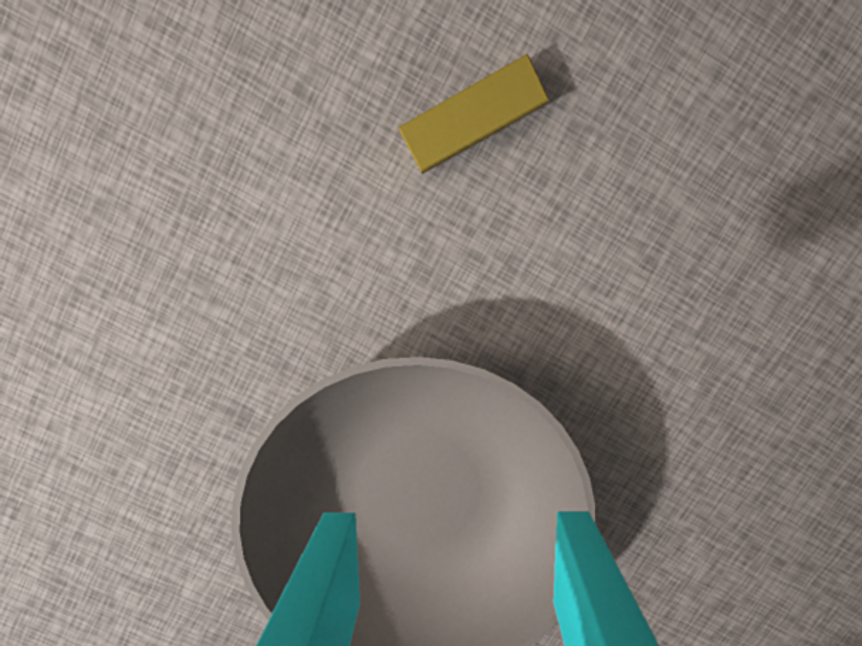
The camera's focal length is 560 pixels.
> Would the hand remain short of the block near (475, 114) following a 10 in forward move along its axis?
No
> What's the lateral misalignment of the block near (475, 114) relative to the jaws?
0.3 in to the right
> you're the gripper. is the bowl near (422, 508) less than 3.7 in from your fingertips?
No
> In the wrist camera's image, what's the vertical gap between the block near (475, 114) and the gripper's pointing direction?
4.0 in up
